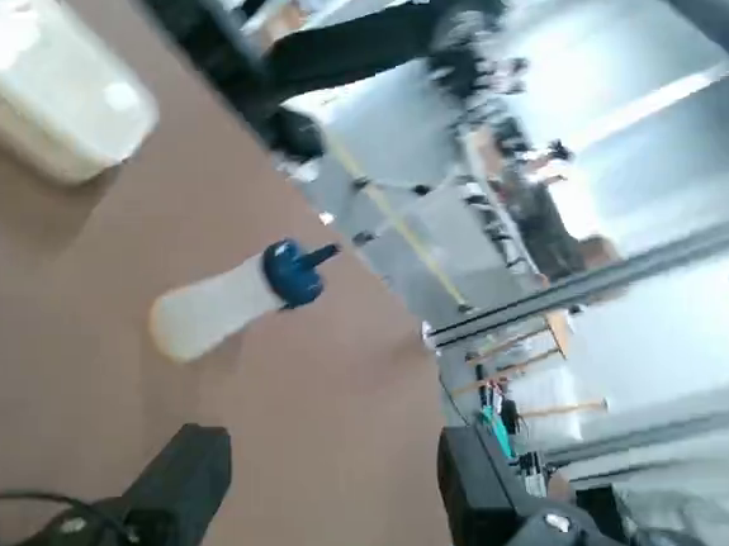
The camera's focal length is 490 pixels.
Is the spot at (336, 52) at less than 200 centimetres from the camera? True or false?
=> true
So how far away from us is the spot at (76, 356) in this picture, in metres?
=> about 0.390 metres
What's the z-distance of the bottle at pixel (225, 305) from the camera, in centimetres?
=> about 42.7 centimetres
